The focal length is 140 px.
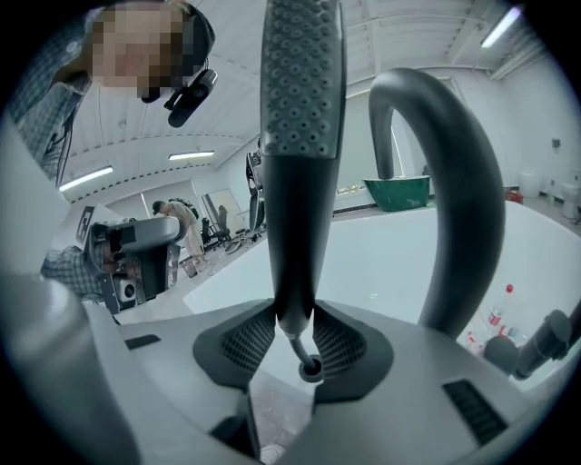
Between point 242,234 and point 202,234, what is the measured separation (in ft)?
4.485

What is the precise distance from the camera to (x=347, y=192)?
338.7 centimetres

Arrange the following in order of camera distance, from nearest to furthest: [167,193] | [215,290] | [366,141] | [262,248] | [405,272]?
[405,272]
[215,290]
[262,248]
[366,141]
[167,193]

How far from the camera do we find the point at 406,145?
2277mm

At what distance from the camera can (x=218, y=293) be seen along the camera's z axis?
0.490m

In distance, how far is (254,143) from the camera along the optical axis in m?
3.825

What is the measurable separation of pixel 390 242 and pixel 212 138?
4575 mm

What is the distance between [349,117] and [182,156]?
4.310 m

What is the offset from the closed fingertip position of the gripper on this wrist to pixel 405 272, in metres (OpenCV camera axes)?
(0.378, 0.080, 0.261)

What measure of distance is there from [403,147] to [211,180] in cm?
631.6

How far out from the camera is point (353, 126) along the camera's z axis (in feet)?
9.004

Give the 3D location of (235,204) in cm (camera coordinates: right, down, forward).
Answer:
(-223.8, -105.3, 515.2)

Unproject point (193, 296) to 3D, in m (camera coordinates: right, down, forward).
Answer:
(-0.428, 0.284, 0.491)

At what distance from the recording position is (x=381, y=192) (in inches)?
95.43

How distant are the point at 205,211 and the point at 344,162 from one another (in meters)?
4.778

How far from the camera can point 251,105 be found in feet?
8.233

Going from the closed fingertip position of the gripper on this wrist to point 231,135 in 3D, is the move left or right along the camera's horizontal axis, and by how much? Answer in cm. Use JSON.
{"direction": "left", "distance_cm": 186.0}

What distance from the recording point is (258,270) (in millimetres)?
603

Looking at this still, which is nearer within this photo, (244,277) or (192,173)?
(244,277)

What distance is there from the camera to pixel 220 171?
505.4 centimetres

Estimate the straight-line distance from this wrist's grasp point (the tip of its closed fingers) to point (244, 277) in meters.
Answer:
0.523

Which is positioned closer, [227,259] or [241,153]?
[227,259]

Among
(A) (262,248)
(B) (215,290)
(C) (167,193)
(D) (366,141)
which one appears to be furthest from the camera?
(C) (167,193)

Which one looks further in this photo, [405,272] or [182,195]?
[182,195]

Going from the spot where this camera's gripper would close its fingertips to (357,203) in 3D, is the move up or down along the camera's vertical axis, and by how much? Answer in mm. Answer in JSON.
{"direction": "up", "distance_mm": 771}

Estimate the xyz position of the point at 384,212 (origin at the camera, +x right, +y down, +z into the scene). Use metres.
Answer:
(1.953, -0.392, 2.585)

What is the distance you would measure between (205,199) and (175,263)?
17.194ft
